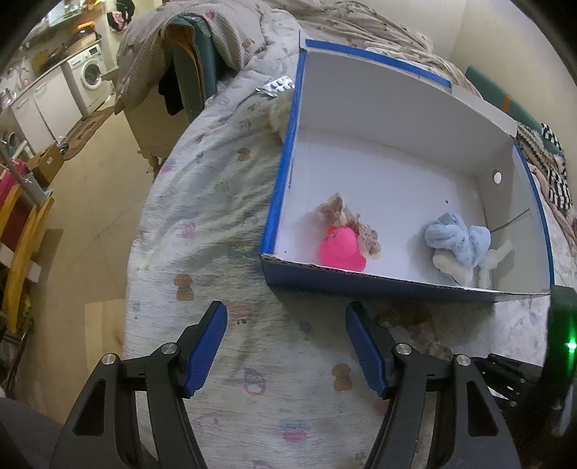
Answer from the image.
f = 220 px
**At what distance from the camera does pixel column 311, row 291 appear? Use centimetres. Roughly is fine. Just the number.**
21

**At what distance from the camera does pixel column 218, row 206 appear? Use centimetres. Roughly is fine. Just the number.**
25

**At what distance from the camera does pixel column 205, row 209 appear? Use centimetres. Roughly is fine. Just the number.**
25

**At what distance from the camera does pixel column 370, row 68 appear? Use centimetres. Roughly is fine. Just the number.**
17

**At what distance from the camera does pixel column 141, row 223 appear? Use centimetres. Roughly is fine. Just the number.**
25

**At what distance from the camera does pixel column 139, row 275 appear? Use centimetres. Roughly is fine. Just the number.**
20

